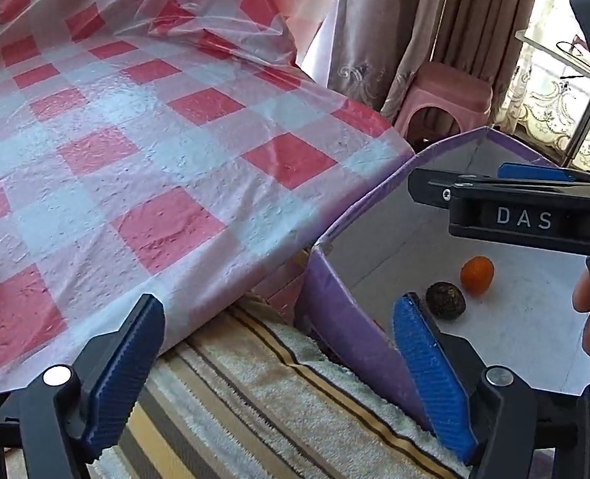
### how far is it the surface at (367, 128) to the surface at (462, 221)
approx. 23.2cm

### Estimate depth: the surface at (294, 121).
approx. 33.8cm

### How far is the surface at (378, 176) from where the picture was taken?
approx. 29.7cm

### Of the surface at (462, 221) and the surface at (403, 70), which is a longer way from the camera?
the surface at (403, 70)

